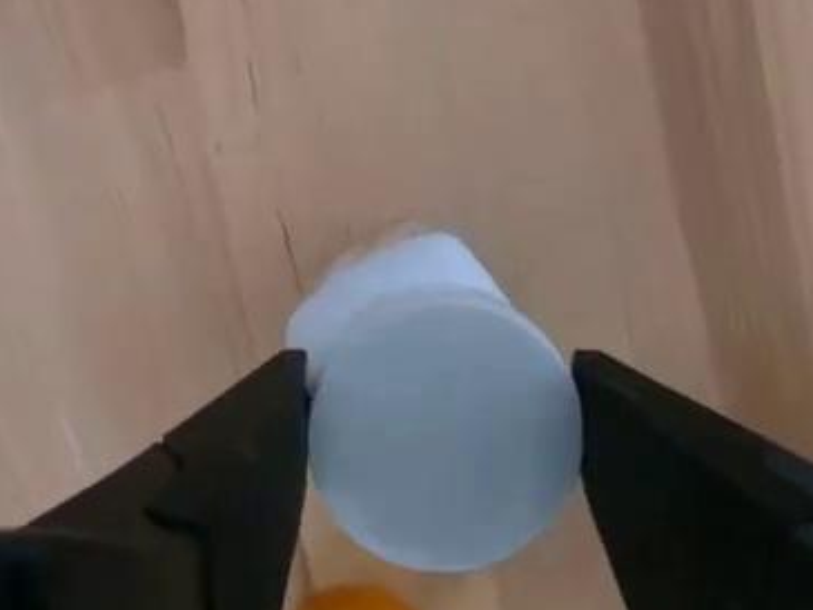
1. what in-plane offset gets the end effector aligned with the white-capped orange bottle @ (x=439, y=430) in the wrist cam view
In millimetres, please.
2 millimetres left; 2 millimetres down
